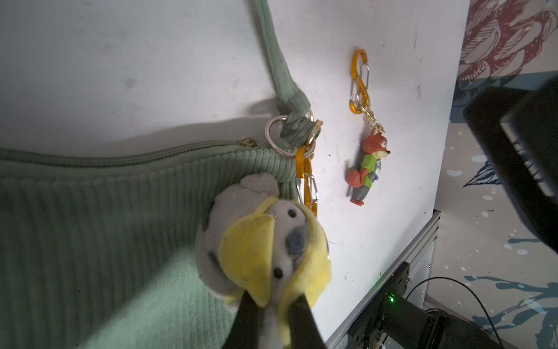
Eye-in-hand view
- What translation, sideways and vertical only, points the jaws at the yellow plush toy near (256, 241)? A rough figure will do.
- left by 7 mm, up by 30 mm
